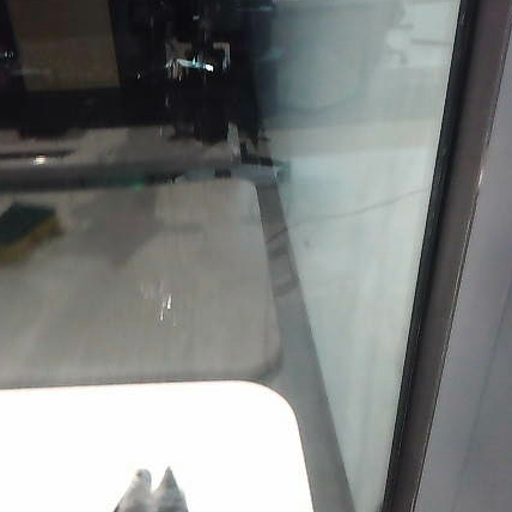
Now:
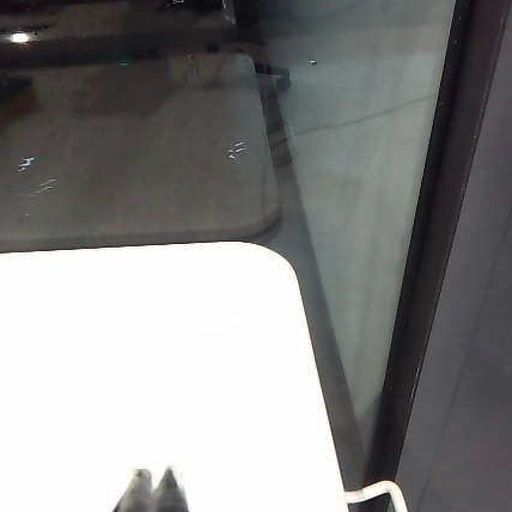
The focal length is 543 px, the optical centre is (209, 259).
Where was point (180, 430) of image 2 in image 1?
out of view
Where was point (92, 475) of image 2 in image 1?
out of view
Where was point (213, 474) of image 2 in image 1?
out of view
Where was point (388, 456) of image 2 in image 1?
out of view
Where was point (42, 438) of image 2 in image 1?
out of view
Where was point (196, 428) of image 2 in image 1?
out of view
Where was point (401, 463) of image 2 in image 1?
out of view
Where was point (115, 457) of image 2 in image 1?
out of view
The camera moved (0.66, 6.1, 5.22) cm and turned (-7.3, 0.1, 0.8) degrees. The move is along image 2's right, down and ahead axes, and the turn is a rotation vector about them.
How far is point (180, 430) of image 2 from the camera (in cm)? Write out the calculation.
Same point in image 1: out of view, so can't triangulate
Estimated depth ~ 28.7 cm
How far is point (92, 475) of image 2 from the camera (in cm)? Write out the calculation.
Same point in image 1: out of view, so can't triangulate
Estimated depth ~ 26.8 cm
